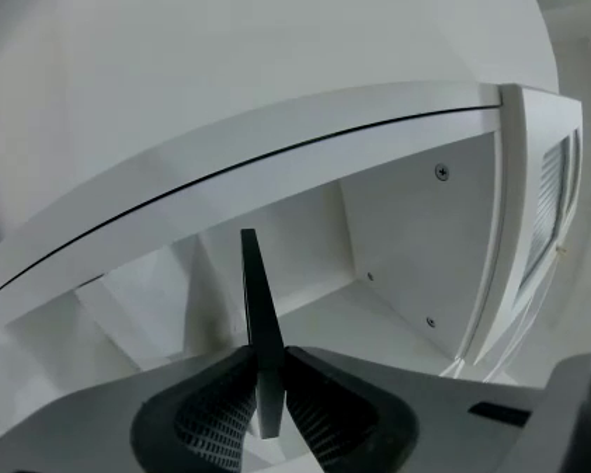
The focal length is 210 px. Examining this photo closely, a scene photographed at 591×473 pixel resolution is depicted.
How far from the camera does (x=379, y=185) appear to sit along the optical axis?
24.3 centimetres

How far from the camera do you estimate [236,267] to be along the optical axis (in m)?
0.317

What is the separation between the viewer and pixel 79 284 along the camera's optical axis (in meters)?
0.060

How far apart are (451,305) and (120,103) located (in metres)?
0.450

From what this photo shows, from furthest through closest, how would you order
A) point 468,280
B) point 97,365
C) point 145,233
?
point 97,365, point 468,280, point 145,233

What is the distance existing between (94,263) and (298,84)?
0.299 meters

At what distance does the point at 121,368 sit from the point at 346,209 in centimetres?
46.0

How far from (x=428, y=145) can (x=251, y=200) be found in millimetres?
93

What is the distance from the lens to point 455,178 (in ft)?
0.492

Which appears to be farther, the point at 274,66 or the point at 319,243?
the point at 319,243

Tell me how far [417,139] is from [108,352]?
17.71 inches

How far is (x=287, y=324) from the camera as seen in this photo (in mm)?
342

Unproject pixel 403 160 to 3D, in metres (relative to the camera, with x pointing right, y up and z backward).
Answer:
(0.106, 0.074, -0.192)

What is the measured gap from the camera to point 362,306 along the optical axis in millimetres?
325

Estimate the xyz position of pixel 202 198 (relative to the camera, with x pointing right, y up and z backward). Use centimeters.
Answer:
(-3.2, 1.4, -7.0)

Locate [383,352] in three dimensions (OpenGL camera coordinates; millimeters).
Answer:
(117, -149, -244)

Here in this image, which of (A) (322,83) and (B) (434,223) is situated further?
(A) (322,83)

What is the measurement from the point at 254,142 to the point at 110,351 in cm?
39.7

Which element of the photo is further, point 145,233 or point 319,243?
point 319,243

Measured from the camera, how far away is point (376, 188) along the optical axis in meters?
0.250

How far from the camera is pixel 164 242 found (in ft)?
0.229

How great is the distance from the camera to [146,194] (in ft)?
0.209

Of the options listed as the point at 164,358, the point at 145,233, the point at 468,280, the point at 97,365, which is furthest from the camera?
the point at 97,365
